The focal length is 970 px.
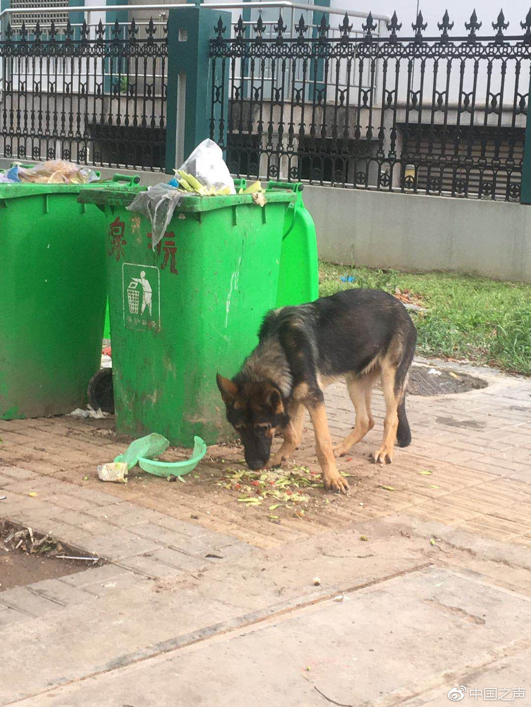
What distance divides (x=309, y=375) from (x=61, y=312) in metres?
2.03

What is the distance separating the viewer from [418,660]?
11.0 feet

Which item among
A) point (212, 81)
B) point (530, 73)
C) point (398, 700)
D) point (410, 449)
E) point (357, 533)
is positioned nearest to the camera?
point (398, 700)

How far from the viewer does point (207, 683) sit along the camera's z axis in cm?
313

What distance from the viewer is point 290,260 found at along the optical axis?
23.1 ft

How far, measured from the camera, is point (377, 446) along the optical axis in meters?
6.32

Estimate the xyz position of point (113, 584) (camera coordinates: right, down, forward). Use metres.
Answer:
(-0.62, 0.94, 3.94)

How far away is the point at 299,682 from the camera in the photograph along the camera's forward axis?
125 inches

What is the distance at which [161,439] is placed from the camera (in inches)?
228

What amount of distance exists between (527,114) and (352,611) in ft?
29.8

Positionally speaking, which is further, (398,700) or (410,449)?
(410,449)

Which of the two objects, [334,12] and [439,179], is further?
[334,12]

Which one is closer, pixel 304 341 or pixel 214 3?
pixel 304 341

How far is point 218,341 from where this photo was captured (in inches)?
230

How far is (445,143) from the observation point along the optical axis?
12445 millimetres

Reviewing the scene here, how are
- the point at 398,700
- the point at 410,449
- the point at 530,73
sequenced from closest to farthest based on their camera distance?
the point at 398,700, the point at 410,449, the point at 530,73

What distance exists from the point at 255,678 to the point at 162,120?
12.9m

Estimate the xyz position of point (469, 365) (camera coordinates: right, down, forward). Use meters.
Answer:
(1.81, 0.11, 8.62)

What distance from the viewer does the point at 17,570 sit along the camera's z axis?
4211 mm

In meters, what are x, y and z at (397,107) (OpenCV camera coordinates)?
(1.81, -3.37, 13.31)

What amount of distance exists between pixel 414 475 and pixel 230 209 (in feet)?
6.21

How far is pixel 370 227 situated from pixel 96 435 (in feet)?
25.0

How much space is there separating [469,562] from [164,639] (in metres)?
1.56
